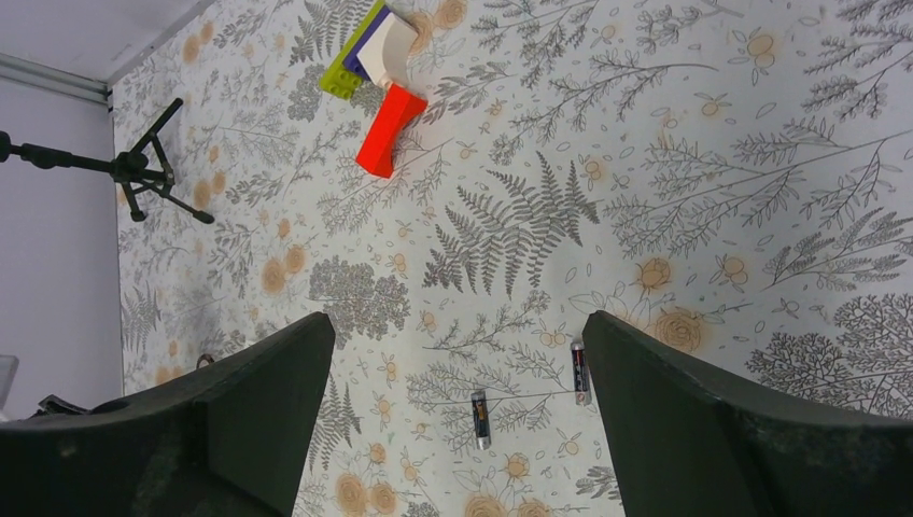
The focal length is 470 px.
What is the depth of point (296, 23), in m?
0.499
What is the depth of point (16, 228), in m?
0.696
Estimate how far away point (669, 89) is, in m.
0.297
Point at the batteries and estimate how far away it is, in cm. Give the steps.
Pixel: (480, 418)
Edge pixels: (477, 390), (484, 449)
Size in the image = sqrt((484 - 477)^2 + (449 - 390)^2) = 59 px
True size ≈ 4.6 cm
Distance from the camera = focal length * true size / size in the image = 470 * 4.6 / 59 = 36.6 cm
